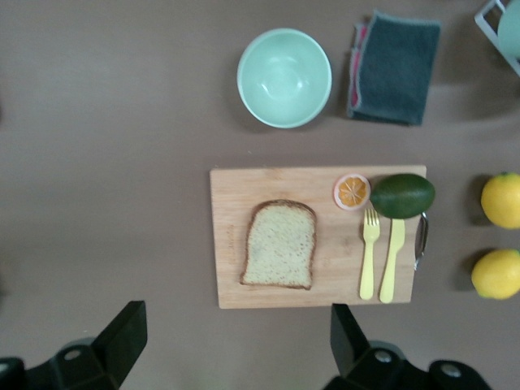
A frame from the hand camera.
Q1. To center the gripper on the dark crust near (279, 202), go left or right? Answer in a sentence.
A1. The dark crust near (279, 202) is positioned to the gripper's right.

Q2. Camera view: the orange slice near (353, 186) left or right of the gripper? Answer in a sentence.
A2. In the photo, the orange slice near (353, 186) is found to the right of the gripper.

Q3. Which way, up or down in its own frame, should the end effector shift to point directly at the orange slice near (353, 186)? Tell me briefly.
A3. You'd move up.

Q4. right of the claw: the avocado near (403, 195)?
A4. yes

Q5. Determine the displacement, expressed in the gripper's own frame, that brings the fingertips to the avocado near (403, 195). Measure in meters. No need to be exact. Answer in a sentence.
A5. Go 0.21 m to the right, 0.03 m up and 0.26 m forward.

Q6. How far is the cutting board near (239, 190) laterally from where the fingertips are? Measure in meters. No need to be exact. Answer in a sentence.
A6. Compared with the fingertips, the cutting board near (239, 190) sits off to the side by 0.02 m to the left.

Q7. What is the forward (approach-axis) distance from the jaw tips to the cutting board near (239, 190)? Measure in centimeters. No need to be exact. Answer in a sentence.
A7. The approach-axis offset between the TCP and the cutting board near (239, 190) is 32 cm.

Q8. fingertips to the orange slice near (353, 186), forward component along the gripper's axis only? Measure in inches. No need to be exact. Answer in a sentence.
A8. Moving straight along its axis, the tool tip reaches the level of the orange slice near (353, 186) after 13 in.

